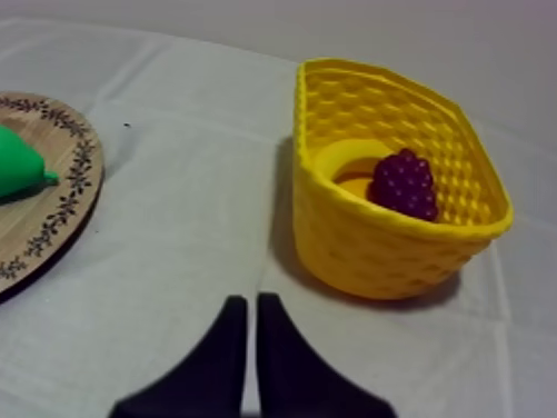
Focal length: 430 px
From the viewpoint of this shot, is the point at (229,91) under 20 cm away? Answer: no
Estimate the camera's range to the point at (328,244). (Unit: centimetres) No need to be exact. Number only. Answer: 29
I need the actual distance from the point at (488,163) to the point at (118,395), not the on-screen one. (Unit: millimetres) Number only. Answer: 339
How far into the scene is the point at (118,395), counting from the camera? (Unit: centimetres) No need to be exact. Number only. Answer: 24
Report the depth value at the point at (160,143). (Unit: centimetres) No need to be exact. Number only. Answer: 42
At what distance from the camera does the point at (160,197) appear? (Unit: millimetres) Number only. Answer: 368
